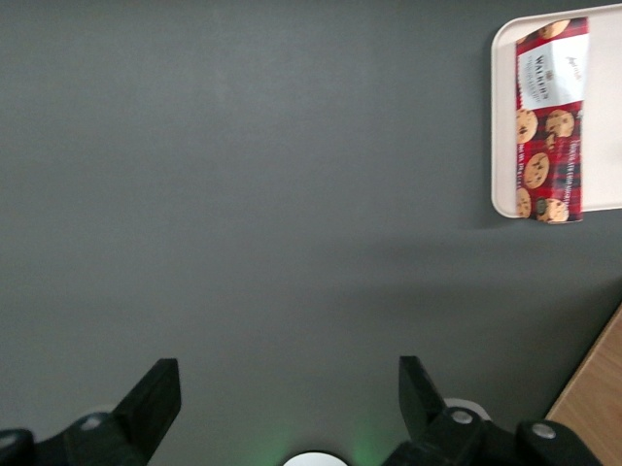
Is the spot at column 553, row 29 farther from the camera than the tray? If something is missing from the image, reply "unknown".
No
